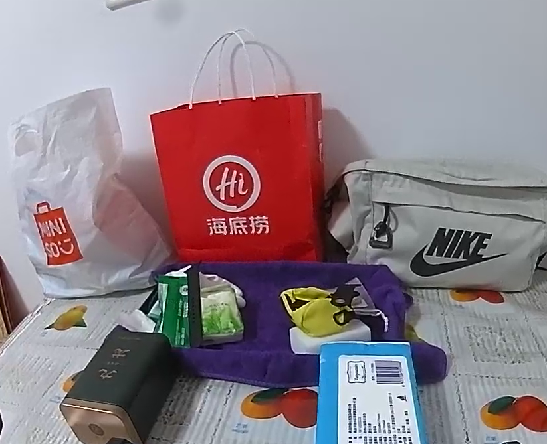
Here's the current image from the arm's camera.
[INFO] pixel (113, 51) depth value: 26 in
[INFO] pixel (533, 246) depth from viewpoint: 20 in
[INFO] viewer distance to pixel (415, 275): 22 in
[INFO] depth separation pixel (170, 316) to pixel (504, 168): 4 in
